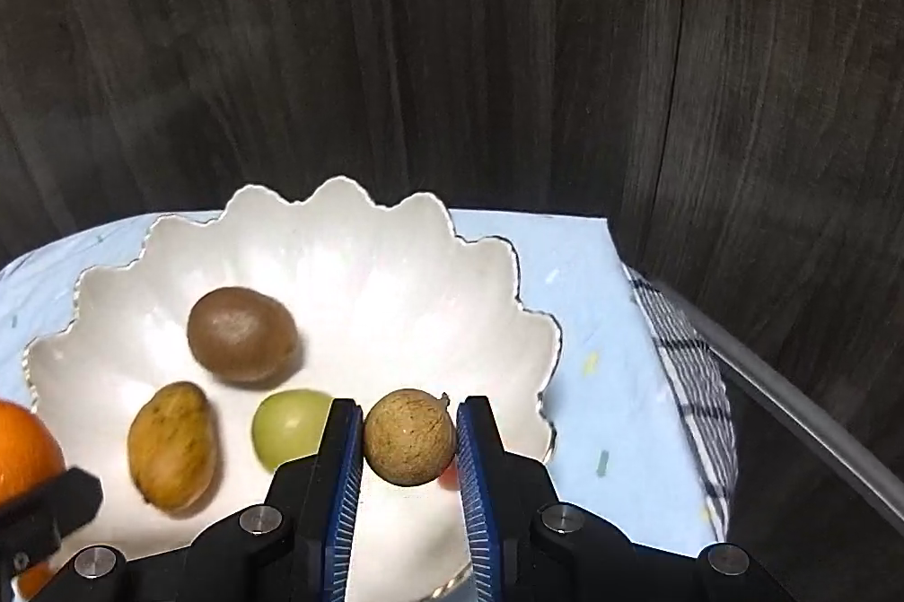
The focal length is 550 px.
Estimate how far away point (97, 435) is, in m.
0.27
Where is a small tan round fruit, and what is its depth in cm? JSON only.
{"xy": [407, 426], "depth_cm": 10.7}
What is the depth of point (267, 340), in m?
0.29
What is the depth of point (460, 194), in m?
0.64
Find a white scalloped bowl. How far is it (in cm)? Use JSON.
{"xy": [391, 301], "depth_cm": 33.6}
